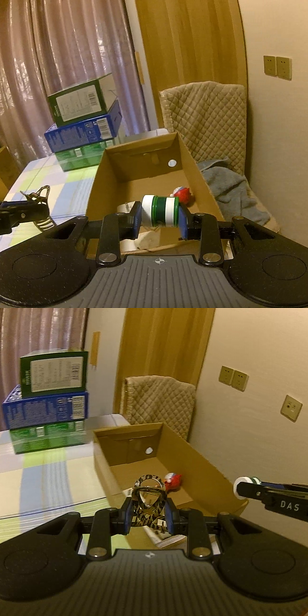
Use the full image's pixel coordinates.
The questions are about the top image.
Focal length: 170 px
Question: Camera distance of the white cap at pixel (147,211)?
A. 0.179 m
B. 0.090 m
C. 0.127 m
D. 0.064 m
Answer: C

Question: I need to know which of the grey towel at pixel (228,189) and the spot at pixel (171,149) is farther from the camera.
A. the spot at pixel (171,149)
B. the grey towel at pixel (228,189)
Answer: B

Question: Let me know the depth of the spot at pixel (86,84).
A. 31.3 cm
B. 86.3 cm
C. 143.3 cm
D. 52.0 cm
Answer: D

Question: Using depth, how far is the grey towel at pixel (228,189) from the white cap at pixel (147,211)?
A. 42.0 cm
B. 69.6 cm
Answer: B

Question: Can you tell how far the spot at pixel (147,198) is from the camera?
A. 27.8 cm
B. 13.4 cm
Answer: B

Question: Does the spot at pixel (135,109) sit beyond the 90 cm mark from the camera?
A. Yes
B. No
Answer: A

